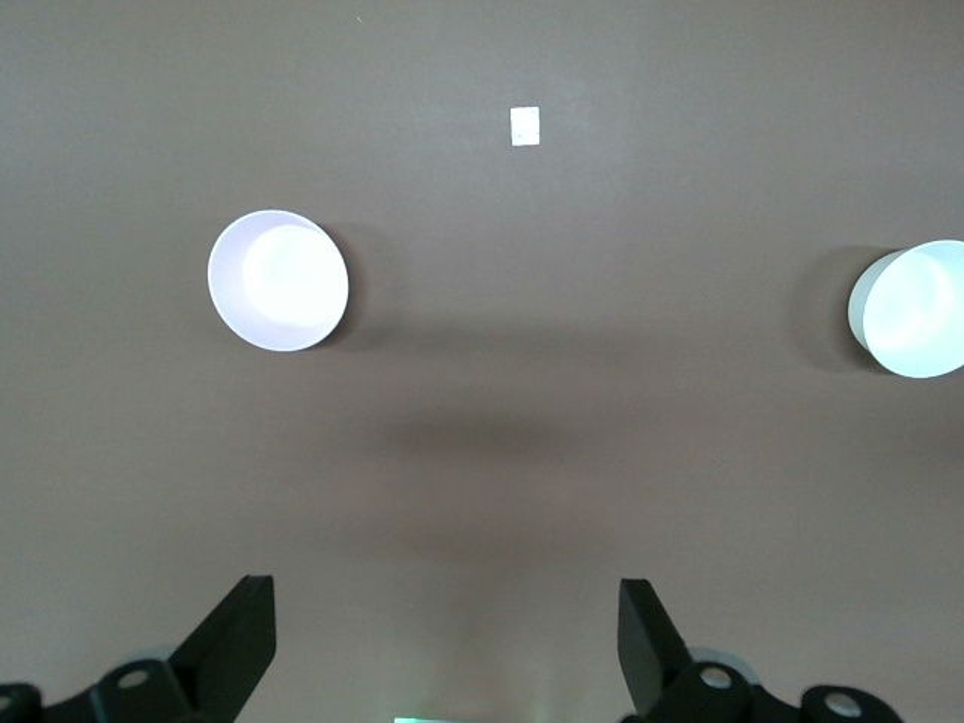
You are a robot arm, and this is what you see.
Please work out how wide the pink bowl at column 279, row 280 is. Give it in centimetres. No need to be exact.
12
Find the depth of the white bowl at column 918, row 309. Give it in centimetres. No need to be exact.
52
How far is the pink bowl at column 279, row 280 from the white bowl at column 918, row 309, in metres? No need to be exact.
0.57
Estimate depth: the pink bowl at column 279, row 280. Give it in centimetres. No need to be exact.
53
